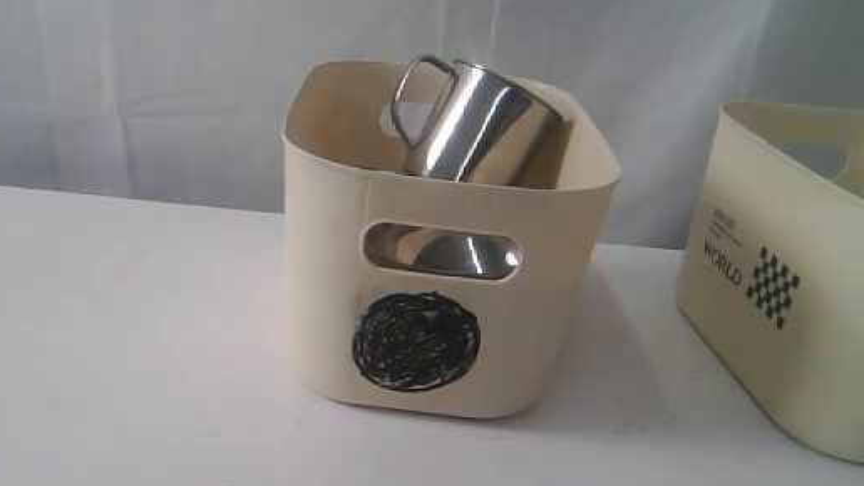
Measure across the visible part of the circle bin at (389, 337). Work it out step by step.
Actual span ≈ 15.6 cm
Edges: (286, 223), (588, 260)
Span in pixels = √((588 − 286)² + (260 − 223)²) = 304 px
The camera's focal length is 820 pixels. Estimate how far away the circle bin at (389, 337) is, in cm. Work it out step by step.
Depth = focal length × actual span ÷ span in pixels = 820 × 15.6 ÷ 304 = 42.1 cm
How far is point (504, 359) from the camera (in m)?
0.445
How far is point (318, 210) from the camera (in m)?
0.407
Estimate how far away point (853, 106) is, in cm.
69.1
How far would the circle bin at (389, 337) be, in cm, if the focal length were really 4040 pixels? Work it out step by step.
Depth = focal length × actual span ÷ span in pixels = 4040 × 15.6 ÷ 304 = 207.3 cm
